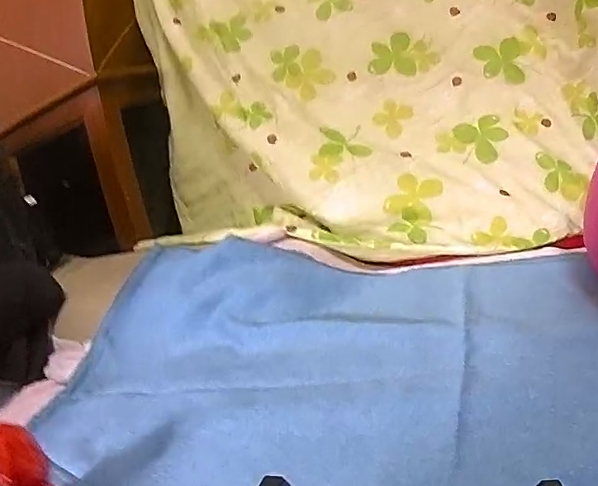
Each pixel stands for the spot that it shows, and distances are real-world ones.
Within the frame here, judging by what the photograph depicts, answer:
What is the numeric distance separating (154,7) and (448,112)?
0.70 m

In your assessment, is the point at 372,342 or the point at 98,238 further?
the point at 98,238

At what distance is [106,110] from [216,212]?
1.153 feet

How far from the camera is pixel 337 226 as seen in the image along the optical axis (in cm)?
87.4

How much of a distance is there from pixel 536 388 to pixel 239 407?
27.4 cm

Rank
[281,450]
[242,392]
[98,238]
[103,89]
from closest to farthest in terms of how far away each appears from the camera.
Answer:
[281,450]
[242,392]
[103,89]
[98,238]

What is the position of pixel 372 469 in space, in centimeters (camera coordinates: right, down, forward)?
(4.9, 16.0, 33.1)

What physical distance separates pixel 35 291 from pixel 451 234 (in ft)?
2.27

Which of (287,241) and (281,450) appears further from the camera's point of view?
(287,241)

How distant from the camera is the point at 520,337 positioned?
44.6cm

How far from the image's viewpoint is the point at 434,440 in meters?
0.34

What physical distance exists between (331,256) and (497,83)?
45.7cm

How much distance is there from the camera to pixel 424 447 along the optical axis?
0.34 meters

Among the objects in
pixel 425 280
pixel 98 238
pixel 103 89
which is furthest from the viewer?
pixel 98 238

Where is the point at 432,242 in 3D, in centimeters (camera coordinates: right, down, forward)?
(21.3, -0.3, 80.2)

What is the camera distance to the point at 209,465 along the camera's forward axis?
1.292ft

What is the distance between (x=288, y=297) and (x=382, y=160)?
35.4cm

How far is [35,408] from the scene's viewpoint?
0.62 metres

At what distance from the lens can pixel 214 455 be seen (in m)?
0.41

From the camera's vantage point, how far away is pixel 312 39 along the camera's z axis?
3.227 ft

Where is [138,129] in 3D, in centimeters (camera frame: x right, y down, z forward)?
(-37.2, -26.9, 111.0)

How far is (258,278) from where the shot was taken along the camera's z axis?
27.65 inches

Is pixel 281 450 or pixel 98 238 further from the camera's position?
pixel 98 238
